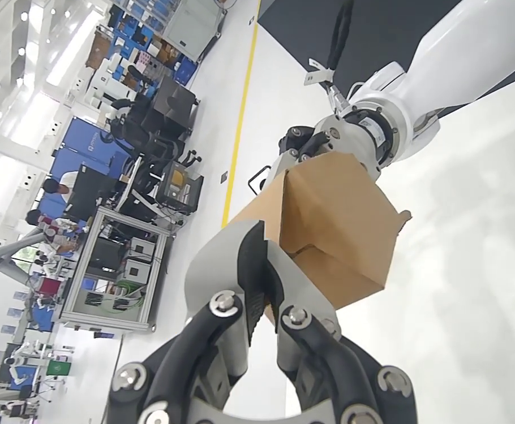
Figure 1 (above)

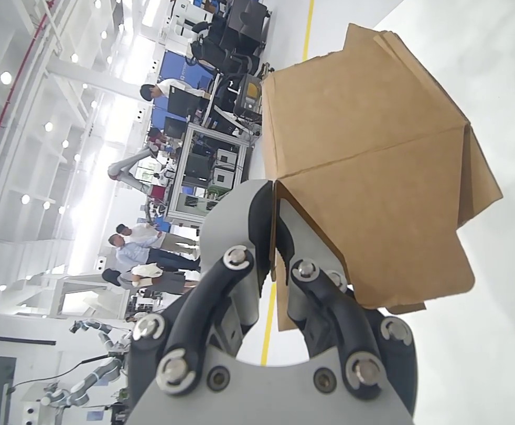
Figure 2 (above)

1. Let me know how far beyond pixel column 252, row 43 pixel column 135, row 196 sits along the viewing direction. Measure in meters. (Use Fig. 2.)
about 3.31m
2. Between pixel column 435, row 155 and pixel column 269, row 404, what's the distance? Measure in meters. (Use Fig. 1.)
about 1.49m
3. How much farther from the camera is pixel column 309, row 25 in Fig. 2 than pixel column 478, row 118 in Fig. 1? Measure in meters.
2.06m
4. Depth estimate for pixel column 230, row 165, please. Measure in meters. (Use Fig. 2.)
about 3.30m
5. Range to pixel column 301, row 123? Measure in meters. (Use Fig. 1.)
about 2.17m
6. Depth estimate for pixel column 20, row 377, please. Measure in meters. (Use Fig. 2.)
about 5.60m
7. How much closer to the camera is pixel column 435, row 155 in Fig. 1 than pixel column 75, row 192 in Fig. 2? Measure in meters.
6.68m
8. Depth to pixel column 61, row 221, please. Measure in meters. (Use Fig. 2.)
about 7.05m
